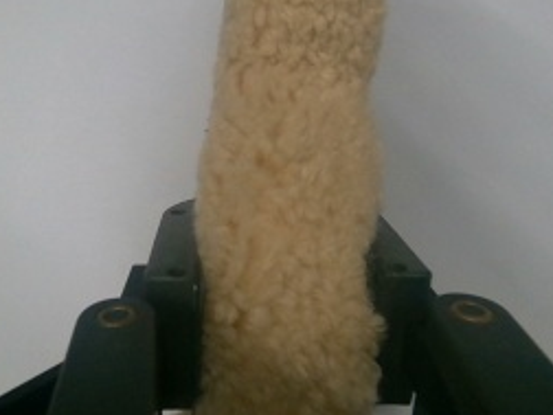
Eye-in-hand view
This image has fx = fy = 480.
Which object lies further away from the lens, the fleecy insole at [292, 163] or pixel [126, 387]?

the fleecy insole at [292, 163]

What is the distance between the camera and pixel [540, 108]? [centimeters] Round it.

about 22 centimeters

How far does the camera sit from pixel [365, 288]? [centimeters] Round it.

about 9 centimeters

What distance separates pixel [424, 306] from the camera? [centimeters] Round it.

about 8 centimeters

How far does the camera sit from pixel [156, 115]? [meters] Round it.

about 0.22 meters

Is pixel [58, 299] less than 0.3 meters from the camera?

yes

